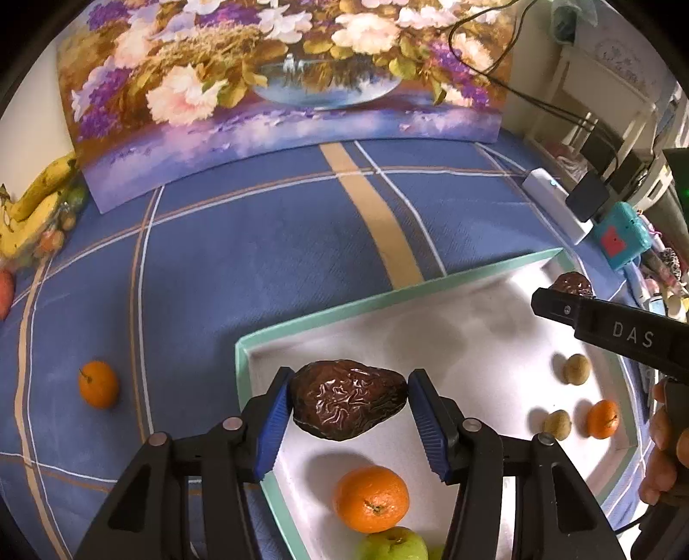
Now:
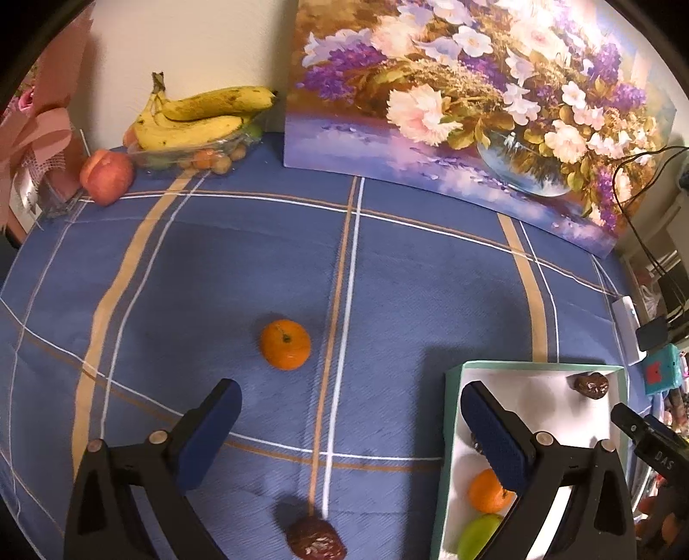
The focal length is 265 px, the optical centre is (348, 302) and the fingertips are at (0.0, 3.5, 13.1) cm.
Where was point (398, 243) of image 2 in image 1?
[186, 234]
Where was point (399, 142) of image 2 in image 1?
[175, 134]
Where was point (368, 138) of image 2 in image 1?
[148, 148]
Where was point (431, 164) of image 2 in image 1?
[216, 135]
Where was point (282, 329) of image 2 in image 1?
[85, 372]
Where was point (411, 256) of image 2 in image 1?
[196, 242]
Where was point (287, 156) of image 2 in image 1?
[99, 203]
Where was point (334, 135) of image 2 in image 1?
[121, 164]
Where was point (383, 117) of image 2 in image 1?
[151, 121]
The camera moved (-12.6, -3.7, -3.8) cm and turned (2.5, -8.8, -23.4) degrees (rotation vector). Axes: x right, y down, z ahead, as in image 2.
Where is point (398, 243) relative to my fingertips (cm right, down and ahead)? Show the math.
Match in image 1: (186, 234)
Lens distortion: too large to triangulate
Depth by eye ≈ 25.1 cm
Right of the camera ≈ 4.9 cm
Down from the camera ≈ -5.8 cm
Offset = (right, down, depth) − fingertips = (4.9, -5.8, 25.1) − (0.0, 3.5, 13.1) = (4.9, -9.3, 12.0) cm
Would closing now pinch that exact spot? no
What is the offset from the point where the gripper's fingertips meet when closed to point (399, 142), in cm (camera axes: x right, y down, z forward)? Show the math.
Match in image 1: (175, 134)
Lens distortion: too large to triangulate
Depth by eye ≈ 25.7 cm
Right of the camera ≈ 5.8 cm
Down from the camera ≈ -18.2 cm
Offset = (right, down, depth) − fingertips = (5.8, -18.2, 25.7) − (0.0, 3.5, 13.1) = (5.8, -21.7, 12.6) cm
Would closing now pinch that exact spot? no
